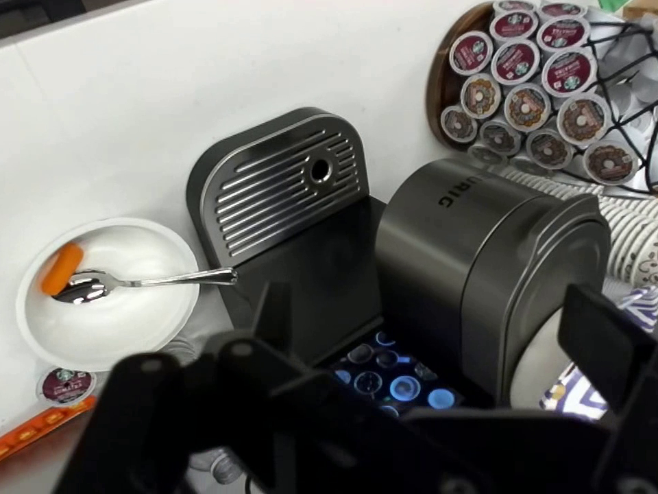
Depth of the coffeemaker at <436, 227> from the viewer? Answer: 35.0 cm.
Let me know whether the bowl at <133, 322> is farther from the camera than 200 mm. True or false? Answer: True.
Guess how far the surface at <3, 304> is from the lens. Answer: 44.7 cm.
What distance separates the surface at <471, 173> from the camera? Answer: 37.0 cm.
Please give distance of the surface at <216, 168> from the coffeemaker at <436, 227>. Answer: 22.7 cm.
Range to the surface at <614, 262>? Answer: 64.1 cm.
